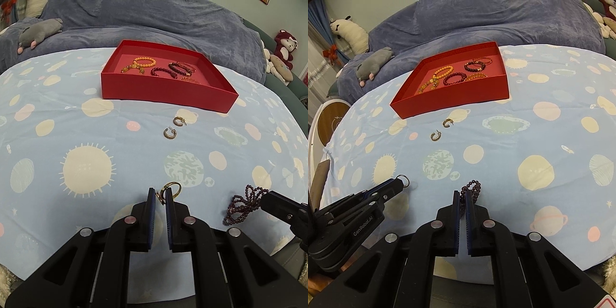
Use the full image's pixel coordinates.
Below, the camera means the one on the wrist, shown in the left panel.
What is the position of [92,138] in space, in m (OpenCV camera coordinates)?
(-0.080, -0.020, 0.177)

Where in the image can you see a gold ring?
[173, 188]

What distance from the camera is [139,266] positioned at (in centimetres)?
10.8

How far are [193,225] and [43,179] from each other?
0.542 feet

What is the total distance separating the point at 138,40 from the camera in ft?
2.22

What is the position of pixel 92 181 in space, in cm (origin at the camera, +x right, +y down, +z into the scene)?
(-6.7, 2.9, 14.8)

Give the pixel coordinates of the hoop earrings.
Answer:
(170, 133)

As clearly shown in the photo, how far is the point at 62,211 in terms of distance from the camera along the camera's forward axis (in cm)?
12.2

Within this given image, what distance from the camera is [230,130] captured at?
0.24m

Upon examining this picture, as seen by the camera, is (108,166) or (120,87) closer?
(108,166)

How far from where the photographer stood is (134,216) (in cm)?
8.6

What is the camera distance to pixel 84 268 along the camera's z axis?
4.4cm

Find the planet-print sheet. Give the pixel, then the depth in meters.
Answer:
(65, 132), 0.174 meters

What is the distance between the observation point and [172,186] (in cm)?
16.1

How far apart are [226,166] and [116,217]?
0.518 ft

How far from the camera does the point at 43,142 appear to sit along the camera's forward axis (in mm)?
159

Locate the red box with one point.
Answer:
(169, 94)

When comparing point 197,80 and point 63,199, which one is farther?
point 197,80

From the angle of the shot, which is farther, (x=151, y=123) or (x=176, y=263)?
(x=151, y=123)

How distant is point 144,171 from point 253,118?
29.3cm

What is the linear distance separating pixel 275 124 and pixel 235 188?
299mm

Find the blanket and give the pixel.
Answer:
[159, 21]
